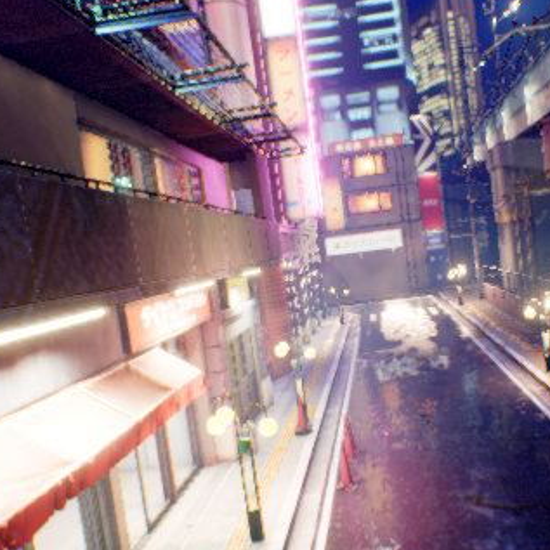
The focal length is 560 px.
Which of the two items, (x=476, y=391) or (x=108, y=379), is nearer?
(x=108, y=379)

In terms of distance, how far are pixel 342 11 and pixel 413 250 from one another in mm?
41869

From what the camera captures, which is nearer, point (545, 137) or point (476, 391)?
point (545, 137)

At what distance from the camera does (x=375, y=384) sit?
1814cm

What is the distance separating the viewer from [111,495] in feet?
27.4

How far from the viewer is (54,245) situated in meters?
5.13

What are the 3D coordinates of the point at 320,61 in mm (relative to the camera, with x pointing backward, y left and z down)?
(-71806, -6180, -27373)

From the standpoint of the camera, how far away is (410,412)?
14.7 meters

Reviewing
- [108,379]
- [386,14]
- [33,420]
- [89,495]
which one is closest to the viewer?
[33,420]

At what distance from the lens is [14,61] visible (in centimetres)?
726

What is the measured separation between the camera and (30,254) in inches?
188

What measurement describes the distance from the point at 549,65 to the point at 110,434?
2453 centimetres

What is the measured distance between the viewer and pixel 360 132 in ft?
234

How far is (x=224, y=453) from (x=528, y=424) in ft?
23.2

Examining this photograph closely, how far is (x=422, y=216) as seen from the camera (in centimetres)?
4410

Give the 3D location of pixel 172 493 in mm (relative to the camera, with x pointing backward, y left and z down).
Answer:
(-10861, 1900, 4210)

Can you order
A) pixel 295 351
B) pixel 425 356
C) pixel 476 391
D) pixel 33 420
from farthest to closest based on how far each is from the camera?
pixel 295 351
pixel 425 356
pixel 476 391
pixel 33 420

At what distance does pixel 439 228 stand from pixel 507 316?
20245 mm

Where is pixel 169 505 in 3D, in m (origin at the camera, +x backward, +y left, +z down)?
(-10.63, 1.92, 4.35)

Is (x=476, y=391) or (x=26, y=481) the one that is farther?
(x=476, y=391)

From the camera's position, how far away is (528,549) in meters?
7.63

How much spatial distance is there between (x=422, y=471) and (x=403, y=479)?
0.52 metres

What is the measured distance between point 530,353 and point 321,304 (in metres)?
18.0
